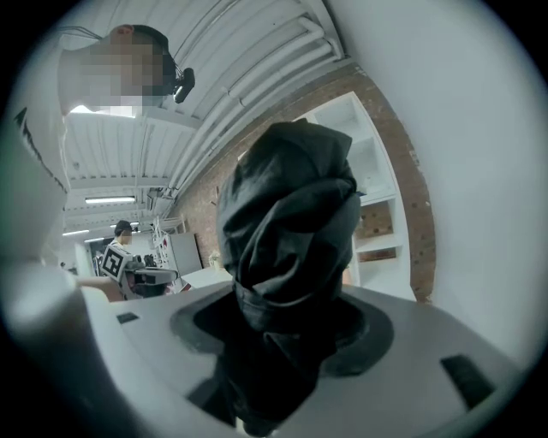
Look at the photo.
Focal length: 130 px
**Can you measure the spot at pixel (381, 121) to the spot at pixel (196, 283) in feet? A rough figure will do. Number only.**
8

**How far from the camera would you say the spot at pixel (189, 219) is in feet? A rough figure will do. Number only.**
9

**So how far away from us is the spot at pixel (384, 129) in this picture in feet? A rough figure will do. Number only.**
2

